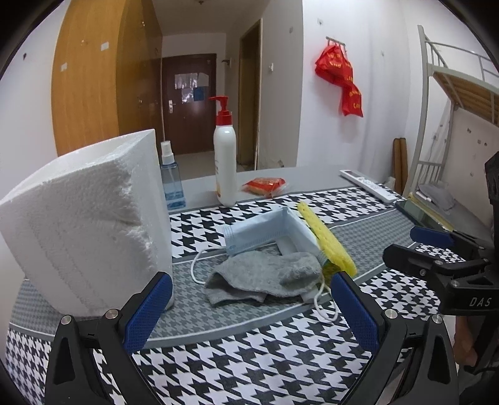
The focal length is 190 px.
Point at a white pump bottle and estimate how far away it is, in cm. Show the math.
Pixel: (225, 165)
Edge pixels: (214, 151), (236, 150)
Size in the image = sqrt((236 - 214)^2 + (151 - 150)^2) = 22 px
True size: about 3.7 cm
Depth = focal length * true size / size in the image = 190 * 3.7 / 22 = 32.0 cm
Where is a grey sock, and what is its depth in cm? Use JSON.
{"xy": [265, 277], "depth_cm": 19.8}
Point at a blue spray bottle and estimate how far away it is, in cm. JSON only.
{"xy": [171, 181], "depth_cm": 32.7}
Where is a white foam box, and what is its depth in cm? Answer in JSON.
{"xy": [87, 218], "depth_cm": 9.7}
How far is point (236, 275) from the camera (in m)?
0.19
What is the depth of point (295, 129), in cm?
132.4
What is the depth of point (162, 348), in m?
0.14
